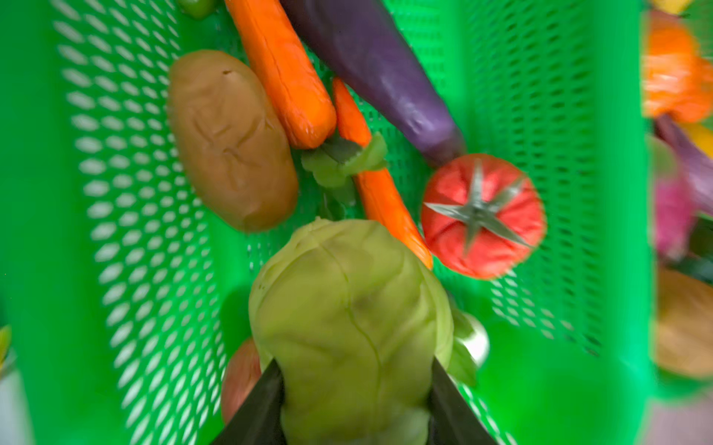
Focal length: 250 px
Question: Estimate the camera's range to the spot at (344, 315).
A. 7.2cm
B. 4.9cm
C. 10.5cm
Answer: A

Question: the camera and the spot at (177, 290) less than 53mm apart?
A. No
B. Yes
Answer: A

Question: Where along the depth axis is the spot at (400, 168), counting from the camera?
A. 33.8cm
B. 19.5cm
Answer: B

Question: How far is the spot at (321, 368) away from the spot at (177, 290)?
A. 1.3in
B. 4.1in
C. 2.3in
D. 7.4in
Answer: B

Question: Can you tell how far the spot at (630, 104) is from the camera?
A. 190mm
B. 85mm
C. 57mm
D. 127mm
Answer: D

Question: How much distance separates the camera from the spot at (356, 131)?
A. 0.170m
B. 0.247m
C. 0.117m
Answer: A

